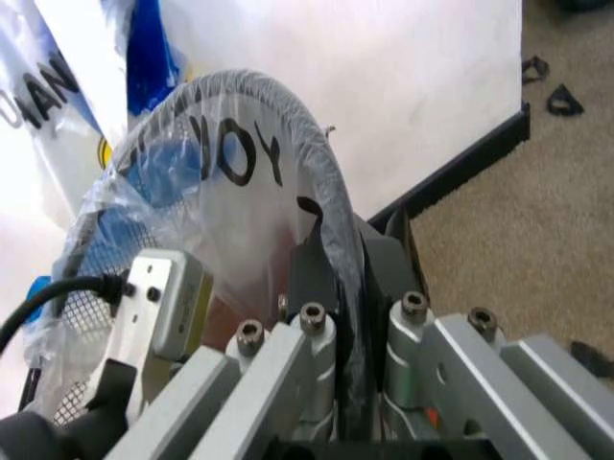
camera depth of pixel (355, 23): 40.1 cm
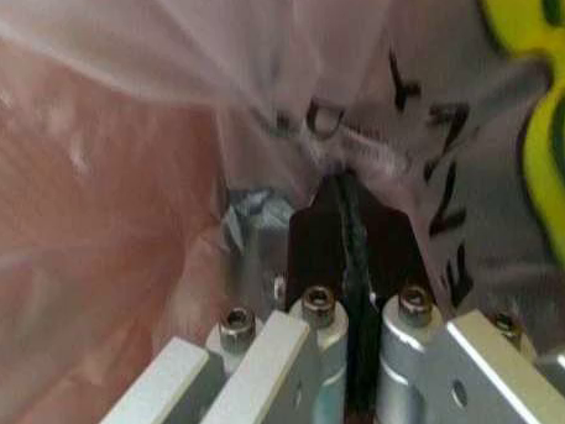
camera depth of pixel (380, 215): 11.9 cm
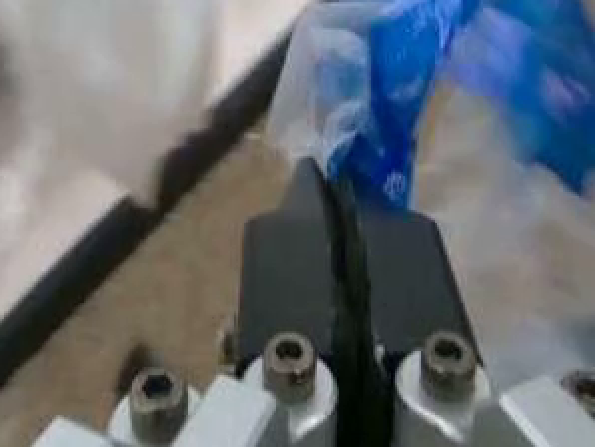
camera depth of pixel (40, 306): 47.4 cm
